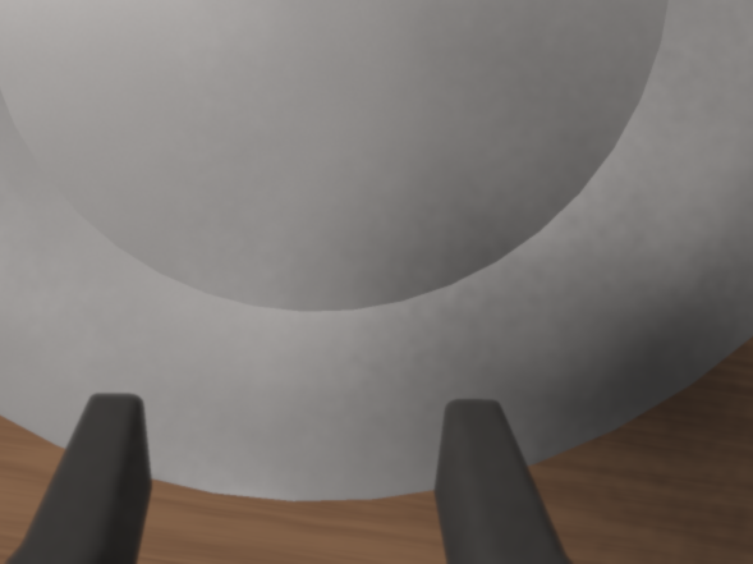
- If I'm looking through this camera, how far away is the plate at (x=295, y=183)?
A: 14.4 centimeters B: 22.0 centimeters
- B
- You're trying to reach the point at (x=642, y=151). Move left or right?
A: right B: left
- A
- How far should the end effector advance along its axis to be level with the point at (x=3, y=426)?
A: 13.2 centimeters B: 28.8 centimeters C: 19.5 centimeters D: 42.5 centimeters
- A
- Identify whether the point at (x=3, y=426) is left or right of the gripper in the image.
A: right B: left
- B
